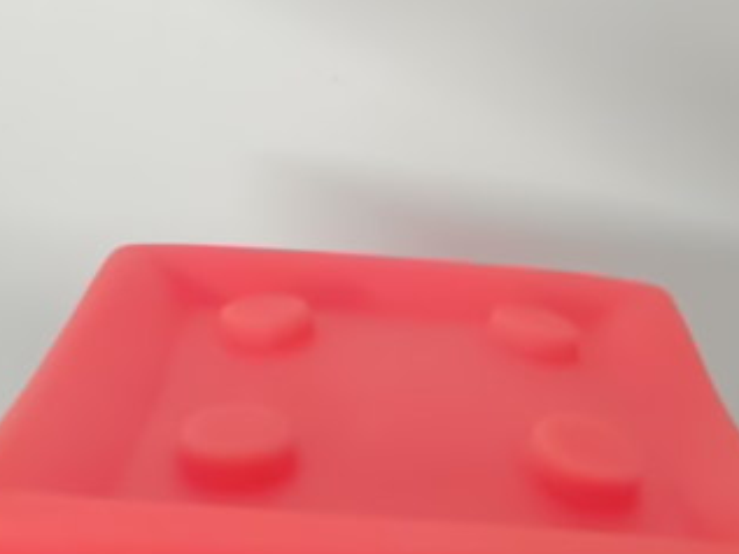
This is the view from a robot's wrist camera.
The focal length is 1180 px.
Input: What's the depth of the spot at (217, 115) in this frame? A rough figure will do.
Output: 158 mm.
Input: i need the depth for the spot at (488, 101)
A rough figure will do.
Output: 157 mm.
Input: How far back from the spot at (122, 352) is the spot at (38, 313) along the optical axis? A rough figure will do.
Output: 74 mm.
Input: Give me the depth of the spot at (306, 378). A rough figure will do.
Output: 93 mm.
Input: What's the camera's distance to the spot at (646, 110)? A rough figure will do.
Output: 157 mm.
